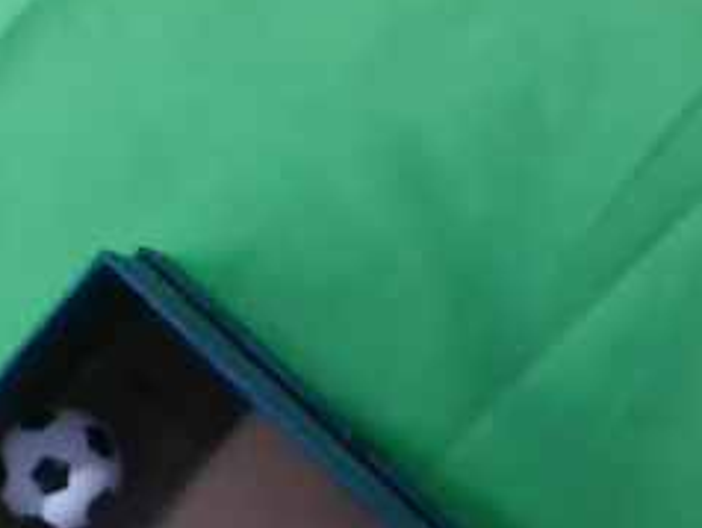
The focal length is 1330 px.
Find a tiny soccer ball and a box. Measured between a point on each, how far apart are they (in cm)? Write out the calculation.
Tiny soccer ball: pixel (63, 464), depth ≈ 36.2 cm
Box: pixel (263, 520), depth ≈ 38.4 cm
Difference in the image plane ≈ 5.8 cm
Depth difference = 38.4 − 36.2 = 2.2 cm
Straight-line distance = √(difference in the image plane² + depth difference²) = √(5.8² + 2.2²) = 6.2 cm
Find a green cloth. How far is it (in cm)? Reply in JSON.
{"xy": [644, 157], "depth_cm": 36.9}
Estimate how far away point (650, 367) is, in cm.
37.0
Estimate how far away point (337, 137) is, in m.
0.382
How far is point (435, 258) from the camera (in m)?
0.378
